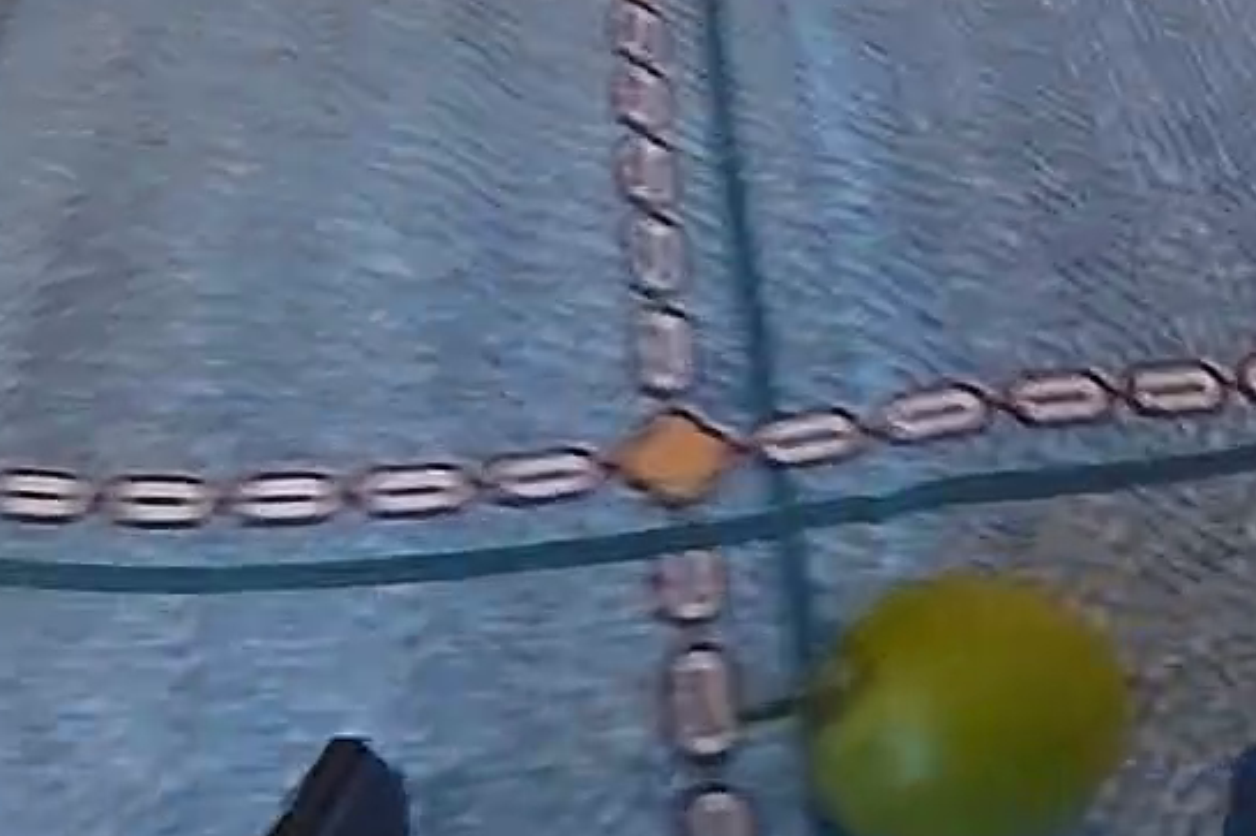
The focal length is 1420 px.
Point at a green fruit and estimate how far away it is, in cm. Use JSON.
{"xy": [975, 717], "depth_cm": 12.5}
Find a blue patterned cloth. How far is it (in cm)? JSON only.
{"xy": [282, 242], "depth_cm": 18.7}
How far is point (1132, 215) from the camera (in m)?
0.195
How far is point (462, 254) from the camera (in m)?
0.188
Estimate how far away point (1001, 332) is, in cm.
18.0
